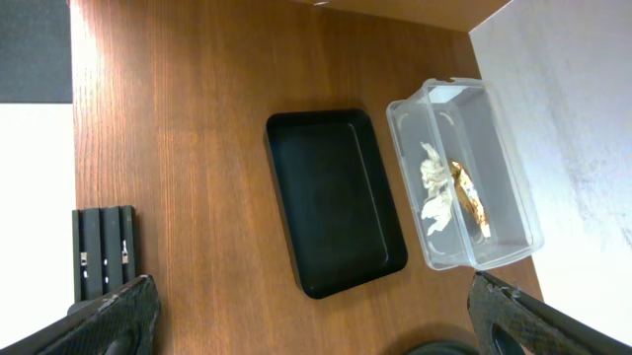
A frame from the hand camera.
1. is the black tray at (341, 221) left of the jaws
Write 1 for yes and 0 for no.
0
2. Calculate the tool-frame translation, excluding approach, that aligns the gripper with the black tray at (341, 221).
right 1.5 inches / down 8.4 inches
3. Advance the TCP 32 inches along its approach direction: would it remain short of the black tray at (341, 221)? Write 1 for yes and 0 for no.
0
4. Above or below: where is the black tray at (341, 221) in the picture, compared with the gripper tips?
above
